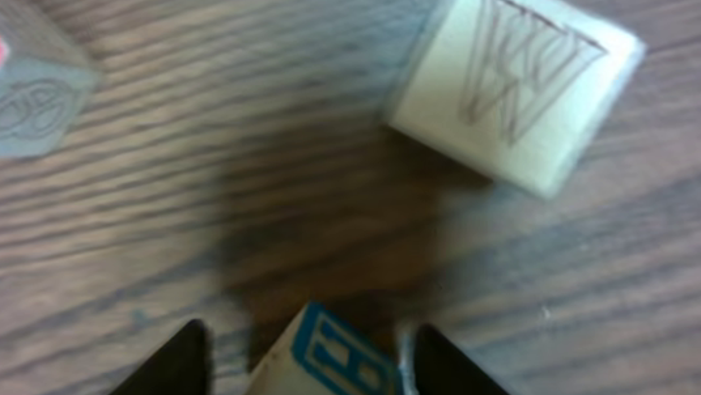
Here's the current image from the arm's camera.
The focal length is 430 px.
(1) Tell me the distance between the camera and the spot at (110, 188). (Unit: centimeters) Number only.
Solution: 10.9
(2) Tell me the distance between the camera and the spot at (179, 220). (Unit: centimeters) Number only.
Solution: 10.9
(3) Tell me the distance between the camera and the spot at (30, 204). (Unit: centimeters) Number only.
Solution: 11.1
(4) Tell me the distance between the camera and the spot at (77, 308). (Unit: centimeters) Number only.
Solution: 11.4
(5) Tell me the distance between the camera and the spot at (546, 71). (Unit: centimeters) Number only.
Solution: 6.8
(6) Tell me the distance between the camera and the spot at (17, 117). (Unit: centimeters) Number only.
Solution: 9.0
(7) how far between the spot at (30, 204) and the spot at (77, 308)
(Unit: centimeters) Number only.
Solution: 3.2
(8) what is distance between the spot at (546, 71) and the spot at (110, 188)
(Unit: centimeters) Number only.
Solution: 10.4
